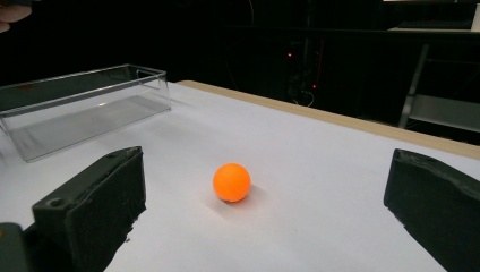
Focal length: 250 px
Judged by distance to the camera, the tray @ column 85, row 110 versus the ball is farther.
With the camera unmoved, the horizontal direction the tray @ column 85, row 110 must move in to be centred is right.
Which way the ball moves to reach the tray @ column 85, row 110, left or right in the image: left.
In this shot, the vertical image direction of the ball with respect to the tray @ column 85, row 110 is down.
